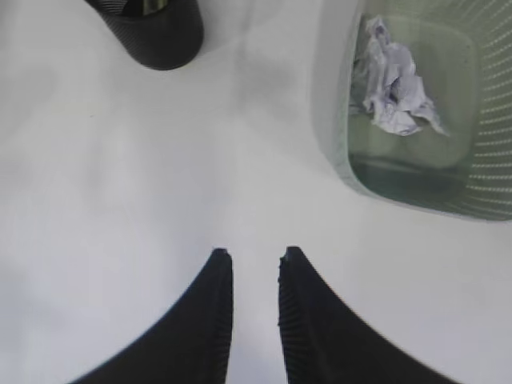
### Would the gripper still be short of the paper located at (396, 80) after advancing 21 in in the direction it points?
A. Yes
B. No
B

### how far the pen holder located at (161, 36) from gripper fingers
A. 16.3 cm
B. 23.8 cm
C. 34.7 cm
B

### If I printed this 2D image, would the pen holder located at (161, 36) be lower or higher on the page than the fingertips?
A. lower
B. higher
B

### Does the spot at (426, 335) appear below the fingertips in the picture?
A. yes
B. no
A

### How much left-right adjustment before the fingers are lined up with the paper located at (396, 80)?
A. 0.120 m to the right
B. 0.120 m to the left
A

